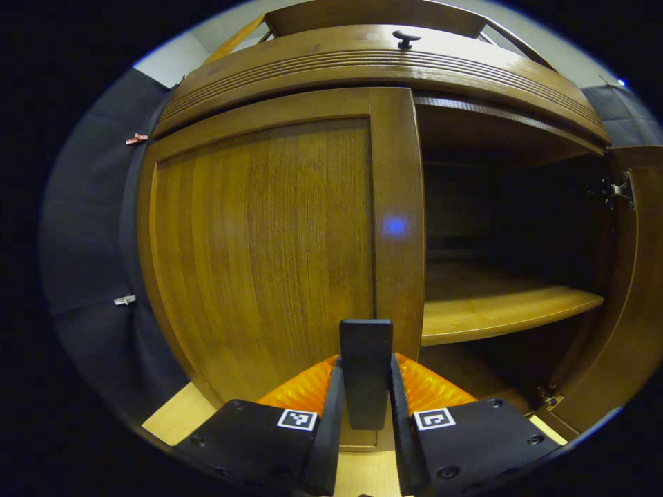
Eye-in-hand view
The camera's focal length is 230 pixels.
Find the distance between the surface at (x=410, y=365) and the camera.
about 11.2 centimetres
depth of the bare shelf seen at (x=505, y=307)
about 18.0 centimetres
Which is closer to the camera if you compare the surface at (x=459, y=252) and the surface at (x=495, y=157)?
the surface at (x=495, y=157)
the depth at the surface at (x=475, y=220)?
about 45.5 centimetres
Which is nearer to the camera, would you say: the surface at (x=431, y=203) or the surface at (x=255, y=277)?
the surface at (x=255, y=277)
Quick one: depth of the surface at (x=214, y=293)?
about 17.7 centimetres
